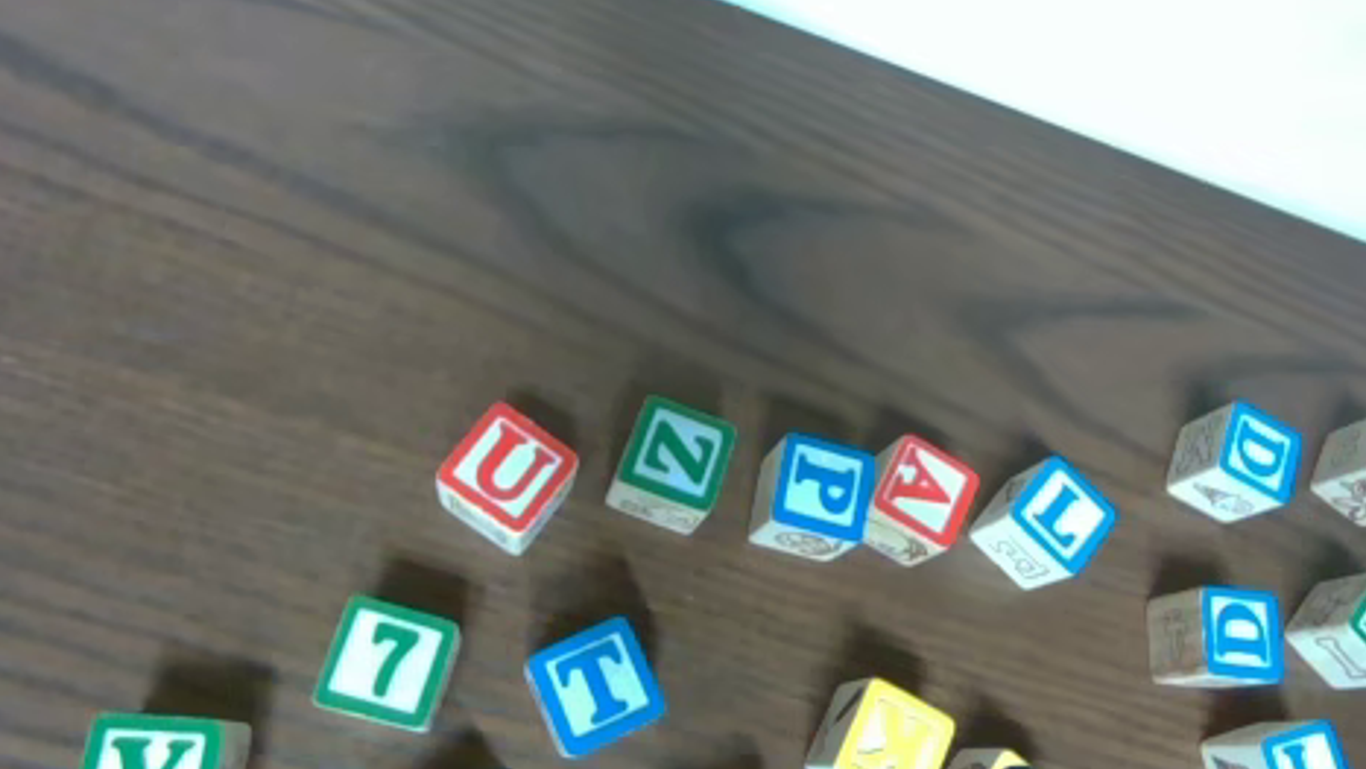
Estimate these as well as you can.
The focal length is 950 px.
Determine the physical width of the green-lettered block seen at column 399, row 644.
A: 0.031 m
B: 0.052 m
C: 0.086 m
D: 0.143 m
=> A: 0.031 m
